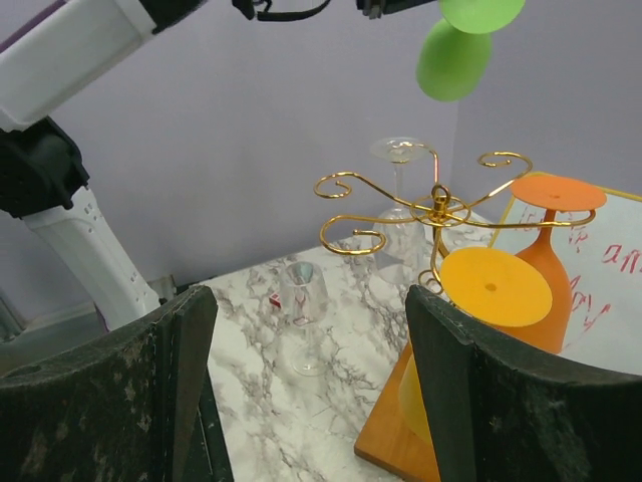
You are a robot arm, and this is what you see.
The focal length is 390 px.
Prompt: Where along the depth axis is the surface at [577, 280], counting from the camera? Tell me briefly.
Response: 54.8 centimeters.

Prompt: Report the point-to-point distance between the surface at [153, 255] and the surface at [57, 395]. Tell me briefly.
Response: I'd say 81.3 centimeters.

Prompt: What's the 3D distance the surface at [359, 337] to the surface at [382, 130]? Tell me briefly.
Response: Around 48.1 centimeters, point to point.

